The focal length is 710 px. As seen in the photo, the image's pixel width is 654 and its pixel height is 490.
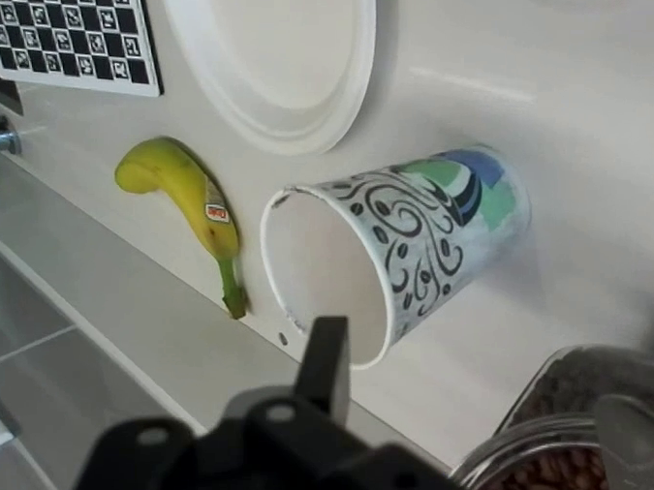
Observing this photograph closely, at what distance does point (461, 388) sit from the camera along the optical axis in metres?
0.448

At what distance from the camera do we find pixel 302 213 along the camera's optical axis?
32.4cm

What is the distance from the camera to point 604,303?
0.337 m

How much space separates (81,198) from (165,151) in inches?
11.49

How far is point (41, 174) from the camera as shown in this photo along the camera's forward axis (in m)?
0.932

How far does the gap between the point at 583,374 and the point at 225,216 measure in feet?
1.196

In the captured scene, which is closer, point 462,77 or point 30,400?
point 462,77

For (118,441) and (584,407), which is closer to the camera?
(118,441)

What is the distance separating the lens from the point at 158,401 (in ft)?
1.893

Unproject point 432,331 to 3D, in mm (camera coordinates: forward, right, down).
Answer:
(449, 68, 56)

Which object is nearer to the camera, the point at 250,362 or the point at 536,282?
the point at 536,282

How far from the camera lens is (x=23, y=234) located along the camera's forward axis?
833 millimetres

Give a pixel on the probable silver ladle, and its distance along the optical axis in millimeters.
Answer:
(636, 448), 199 millimeters

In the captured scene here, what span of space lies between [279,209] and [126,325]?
15.29 inches

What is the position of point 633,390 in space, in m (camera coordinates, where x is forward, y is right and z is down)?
(0.242, 0.109, 0.052)

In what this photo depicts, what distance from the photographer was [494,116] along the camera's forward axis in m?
0.350

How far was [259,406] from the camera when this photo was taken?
0.385 ft

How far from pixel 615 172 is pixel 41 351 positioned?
523 millimetres
